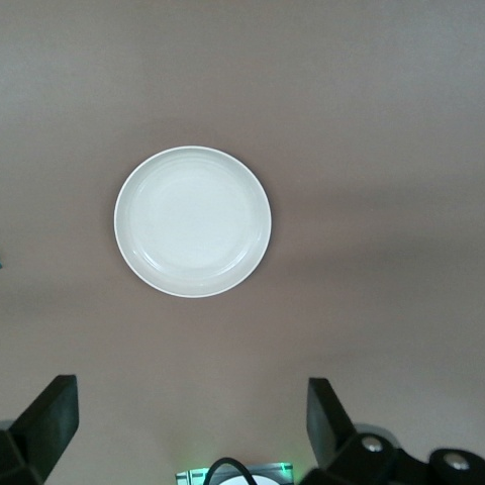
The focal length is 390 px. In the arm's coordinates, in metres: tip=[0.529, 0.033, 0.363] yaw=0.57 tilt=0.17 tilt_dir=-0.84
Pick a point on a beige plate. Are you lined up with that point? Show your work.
Beige plate: pixel (192, 221)
Going straight down, the gripper lands at: (202, 213)
Error right in the image ≈ -0.014 m
Error up in the image ≈ -0.011 m
Image right, in the arm's axes = (cos(yaw), sin(yaw)) = (cos(0.57), sin(0.57)) = (0.842, 0.540)
Image up, in the arm's axes = (-sin(yaw), cos(yaw)) = (-0.540, 0.842)
Move = error right · image right + error up · image up = -0.014 · (0.842, 0.540) + (-0.011) · (-0.540, 0.842) = (-0.006, -0.017) m
Goal = tip + move = (0.529, 0.033) + (-0.006, -0.017) = (0.523, 0.016) m
Length of the move = √((-0.006)² + (-0.017)²) = 0.018 m
Lined up (within 0.02 m)? 0.018 < 0.02, so yes
